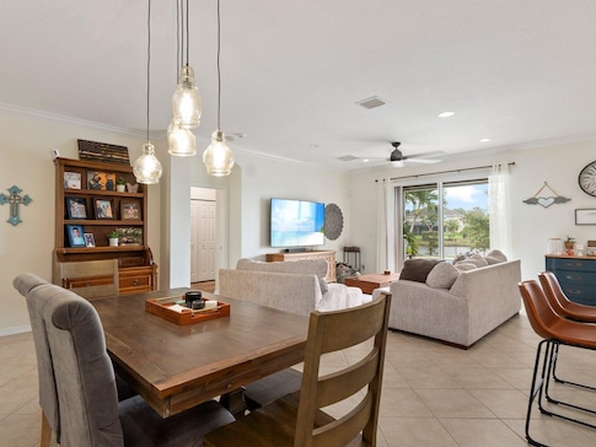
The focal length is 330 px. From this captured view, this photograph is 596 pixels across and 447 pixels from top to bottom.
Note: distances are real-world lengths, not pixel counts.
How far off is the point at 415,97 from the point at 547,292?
2.17 meters

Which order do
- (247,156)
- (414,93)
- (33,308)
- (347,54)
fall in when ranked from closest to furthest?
(33,308) → (347,54) → (414,93) → (247,156)

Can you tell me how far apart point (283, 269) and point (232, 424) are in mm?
2352

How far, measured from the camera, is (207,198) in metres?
7.67

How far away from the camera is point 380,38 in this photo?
244cm

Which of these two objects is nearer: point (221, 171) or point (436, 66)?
point (221, 171)

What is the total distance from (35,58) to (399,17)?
2.82 meters

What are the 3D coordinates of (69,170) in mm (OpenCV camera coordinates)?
(-2837, -662, 3887)

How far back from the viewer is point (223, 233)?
20.7 ft

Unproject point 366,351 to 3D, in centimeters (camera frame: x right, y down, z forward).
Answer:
(68, 129, 334)

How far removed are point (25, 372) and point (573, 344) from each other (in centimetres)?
389

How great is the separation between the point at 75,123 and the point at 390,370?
14.8 feet

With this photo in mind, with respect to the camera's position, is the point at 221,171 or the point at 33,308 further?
the point at 221,171

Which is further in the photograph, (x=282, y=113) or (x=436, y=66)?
(x=282, y=113)

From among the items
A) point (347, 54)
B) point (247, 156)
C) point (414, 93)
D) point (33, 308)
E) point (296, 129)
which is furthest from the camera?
point (247, 156)

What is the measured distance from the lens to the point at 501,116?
4.15m

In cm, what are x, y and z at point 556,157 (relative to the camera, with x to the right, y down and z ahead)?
(401, -103, 537)

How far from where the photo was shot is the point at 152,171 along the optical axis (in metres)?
2.35

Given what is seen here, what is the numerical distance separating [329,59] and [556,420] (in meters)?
2.99

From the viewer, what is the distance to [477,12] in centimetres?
217

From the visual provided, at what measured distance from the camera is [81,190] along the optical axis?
149 inches

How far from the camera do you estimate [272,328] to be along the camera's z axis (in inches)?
60.9

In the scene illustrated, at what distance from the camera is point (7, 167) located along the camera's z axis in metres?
3.50
